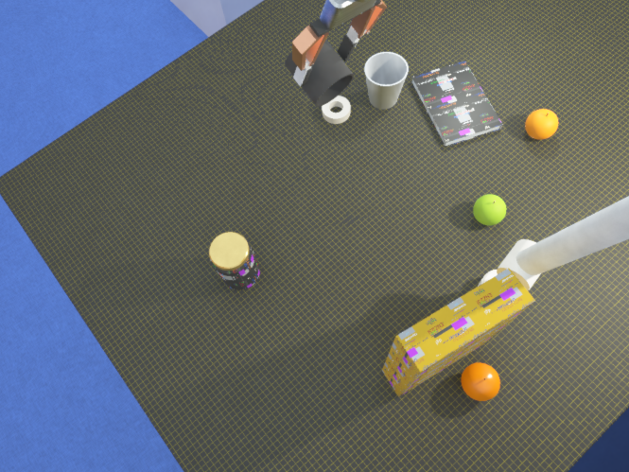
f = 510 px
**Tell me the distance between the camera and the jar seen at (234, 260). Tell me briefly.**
Roughly 90.3 cm.

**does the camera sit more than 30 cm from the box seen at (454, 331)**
Yes.

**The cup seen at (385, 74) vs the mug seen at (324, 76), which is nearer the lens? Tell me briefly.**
The mug is in front.

